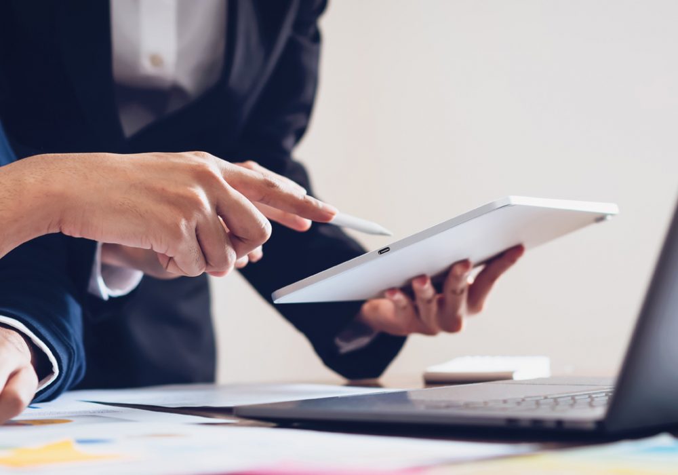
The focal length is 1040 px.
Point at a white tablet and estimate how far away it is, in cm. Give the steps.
Pixel: (449, 248)
Endpoints: (275, 299), (614, 204)
Size in the image = sqrt((614 - 275)**2 + (299 - 204)**2) = 352 px
Real size ~ 27.8 cm
Distance = focal length * real size / size in the image = 1040 * 27.8 / 352 = 82.1 cm
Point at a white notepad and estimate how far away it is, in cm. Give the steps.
Pixel: (487, 368)
Endpoints: (424, 374), (550, 364)
Size in the image = sqrt((550 - 424)**2 + (374 - 364)**2) = 126 px
Real size ~ 11.4 cm
Distance = focal length * real size / size in the image = 1040 * 11.4 / 126 = 94.1 cm
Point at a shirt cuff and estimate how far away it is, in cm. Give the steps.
Pixel: (111, 279)
Endpoints: (91, 273), (137, 285)
Size in the image = sqrt((137 - 91)**2 + (285 - 273)**2) = 48 px
Real size ~ 4.5 cm
Distance = focal length * real size / size in the image = 1040 * 4.5 / 48 = 97.5 cm
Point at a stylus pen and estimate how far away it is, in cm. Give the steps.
Pixel: (359, 224)
Endpoints: (333, 218), (392, 233)
Size in the image = sqrt((392 - 333)**2 + (233 - 218)**2) = 61 px
Real size ~ 5.0 cm
Distance = focal length * real size / size in the image = 1040 * 5.0 / 61 = 85.2 cm
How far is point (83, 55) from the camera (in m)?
0.954
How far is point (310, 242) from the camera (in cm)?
107.9
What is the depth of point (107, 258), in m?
0.971
